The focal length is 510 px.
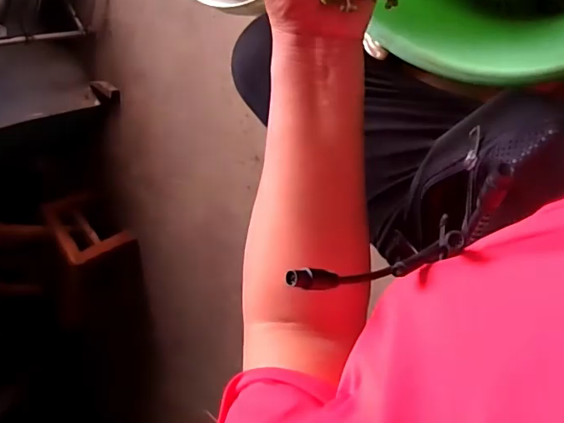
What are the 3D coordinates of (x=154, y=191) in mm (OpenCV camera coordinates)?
(-343, -46, 1325)

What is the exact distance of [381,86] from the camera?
1.557ft

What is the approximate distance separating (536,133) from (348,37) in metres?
0.139

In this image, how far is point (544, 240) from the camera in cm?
24.2

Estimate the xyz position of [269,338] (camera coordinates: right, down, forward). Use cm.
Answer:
(-1.2, 8.8, 35.6)

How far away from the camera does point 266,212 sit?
0.365 metres

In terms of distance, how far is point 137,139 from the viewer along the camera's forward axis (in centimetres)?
130.0

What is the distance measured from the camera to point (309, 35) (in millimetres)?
327

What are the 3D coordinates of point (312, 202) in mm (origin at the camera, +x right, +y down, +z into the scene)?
(21, -6, 344)

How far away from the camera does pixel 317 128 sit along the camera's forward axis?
339 mm

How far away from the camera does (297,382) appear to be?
0.946ft

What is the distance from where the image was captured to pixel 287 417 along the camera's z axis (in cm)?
26.0

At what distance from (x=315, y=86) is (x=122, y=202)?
1.178 meters

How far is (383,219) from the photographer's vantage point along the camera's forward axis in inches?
18.95
